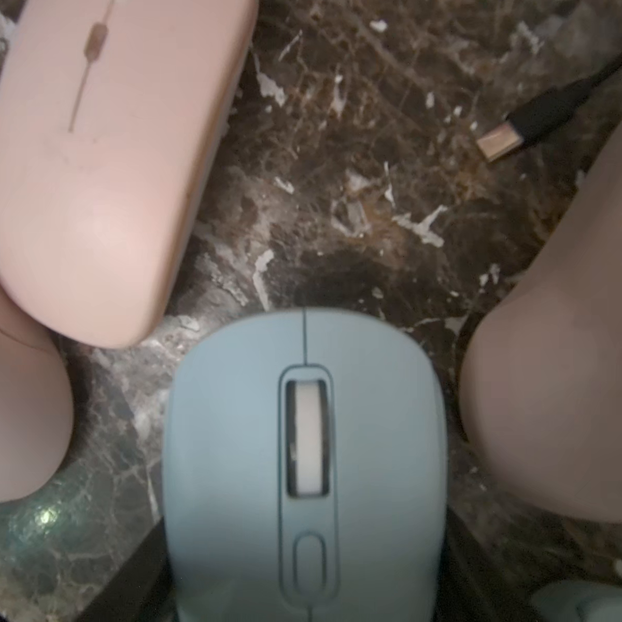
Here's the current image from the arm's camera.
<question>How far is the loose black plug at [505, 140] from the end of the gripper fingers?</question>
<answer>Approximately 10.6 centimeters.</answer>
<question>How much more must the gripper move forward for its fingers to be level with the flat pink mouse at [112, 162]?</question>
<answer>2.5 centimeters more.</answer>
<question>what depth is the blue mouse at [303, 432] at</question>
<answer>The camera is 6.4 centimeters from the blue mouse at [303, 432].</answer>
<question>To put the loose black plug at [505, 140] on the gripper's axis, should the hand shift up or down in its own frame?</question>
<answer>In the gripper frame, pointing straight at the loose black plug at [505, 140] requires the gripper to move up.</answer>
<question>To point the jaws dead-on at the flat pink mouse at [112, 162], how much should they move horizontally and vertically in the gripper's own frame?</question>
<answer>Just 4.7 centimeters to the left and 8.0 centimeters up.</answer>
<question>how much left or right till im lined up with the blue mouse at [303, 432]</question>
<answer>0.1 centimeters to the left to line up with the blue mouse at [303, 432].</answer>
